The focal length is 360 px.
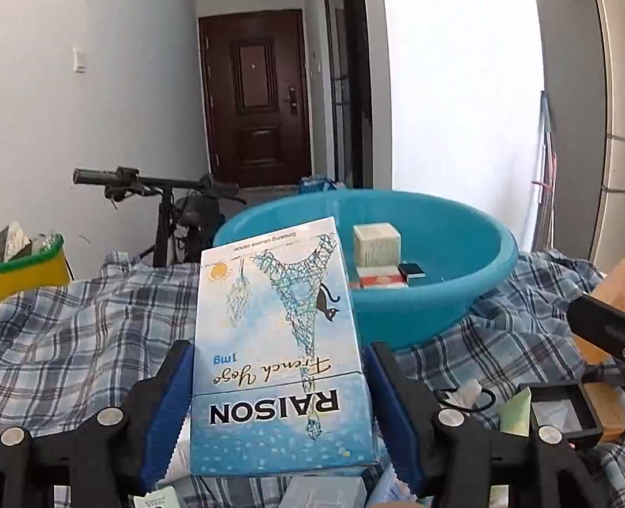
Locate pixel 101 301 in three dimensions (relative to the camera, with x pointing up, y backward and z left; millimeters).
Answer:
(-59, -380, 258)

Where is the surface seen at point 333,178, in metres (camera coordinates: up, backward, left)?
(0.736, -3.399, -0.213)

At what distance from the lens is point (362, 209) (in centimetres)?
54.8

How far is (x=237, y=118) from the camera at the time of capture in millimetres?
3909

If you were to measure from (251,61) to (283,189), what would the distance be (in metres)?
1.596

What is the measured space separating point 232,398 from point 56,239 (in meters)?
0.501

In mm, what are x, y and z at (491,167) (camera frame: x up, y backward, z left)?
(442, -1639, -935)

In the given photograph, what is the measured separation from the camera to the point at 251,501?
189 mm

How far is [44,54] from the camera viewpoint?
75.6 centimetres

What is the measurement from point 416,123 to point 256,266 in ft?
5.243

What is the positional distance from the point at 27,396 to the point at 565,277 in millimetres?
682

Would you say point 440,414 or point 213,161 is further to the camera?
point 213,161

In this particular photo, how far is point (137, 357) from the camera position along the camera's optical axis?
296 mm

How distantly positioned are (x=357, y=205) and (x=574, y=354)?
38.1 cm

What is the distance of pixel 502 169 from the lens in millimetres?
1651

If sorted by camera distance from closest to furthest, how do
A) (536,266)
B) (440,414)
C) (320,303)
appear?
(440,414)
(320,303)
(536,266)

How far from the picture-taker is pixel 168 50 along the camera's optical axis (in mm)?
2239

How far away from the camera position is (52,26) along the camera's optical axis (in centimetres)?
76.5

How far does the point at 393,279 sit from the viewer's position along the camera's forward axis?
0.432 meters

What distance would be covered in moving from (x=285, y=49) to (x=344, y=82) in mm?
1598

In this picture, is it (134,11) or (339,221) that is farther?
(134,11)

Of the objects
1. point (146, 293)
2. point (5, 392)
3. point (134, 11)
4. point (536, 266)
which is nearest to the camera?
point (5, 392)

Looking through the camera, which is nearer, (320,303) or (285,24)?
(320,303)
